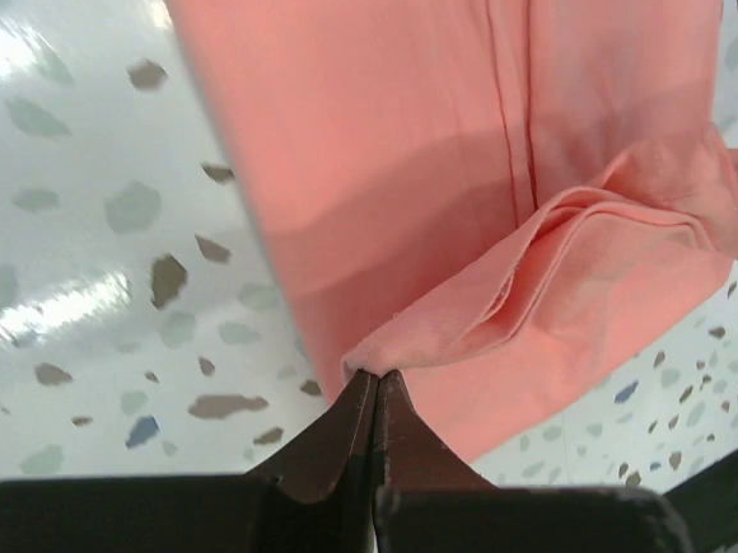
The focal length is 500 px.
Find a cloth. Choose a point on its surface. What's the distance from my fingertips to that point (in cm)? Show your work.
Where the fingertips would meet: pixel (379, 377), depth ≈ 14.8 cm
Cloth: pixel (490, 177), depth ≈ 20.7 cm
Ahead = object depth − fingertip depth = 20.7 − 14.8 = 5.9 cm
Right of the fingertips ≈ 4.3 cm
Down from the fingertips ≈ -7.4 cm
Total distance = √(ahead² + right² + down²) = √(5.9² + 4.3² + (-7.4)²) = 10.4 cm
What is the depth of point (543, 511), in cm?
3.2
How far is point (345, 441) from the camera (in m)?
0.089
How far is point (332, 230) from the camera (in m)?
0.191
